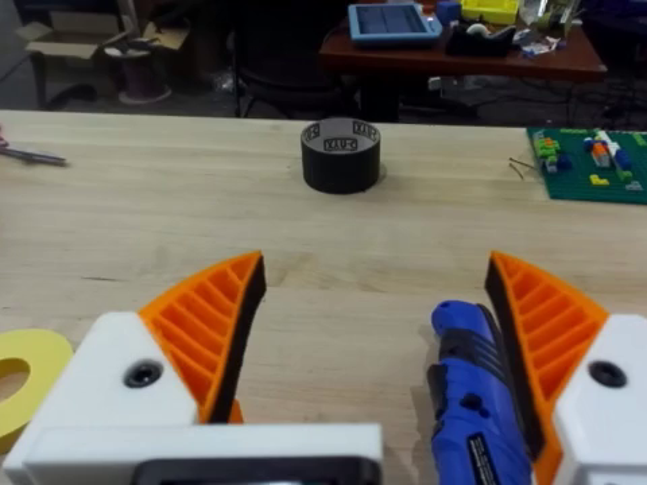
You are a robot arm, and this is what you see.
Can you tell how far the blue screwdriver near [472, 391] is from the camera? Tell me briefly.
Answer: The blue screwdriver near [472, 391] sits about 11.0 inches away.
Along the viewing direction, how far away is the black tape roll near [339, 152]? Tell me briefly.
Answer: The camera is 19.5 inches from the black tape roll near [339, 152].
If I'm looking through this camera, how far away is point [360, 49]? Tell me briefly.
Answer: Its depth is about 46.2 inches.
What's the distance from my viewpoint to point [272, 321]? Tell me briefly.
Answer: Estimated at 14.9 inches.
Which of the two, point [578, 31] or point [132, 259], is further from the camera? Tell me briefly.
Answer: Point [578, 31] is further away.
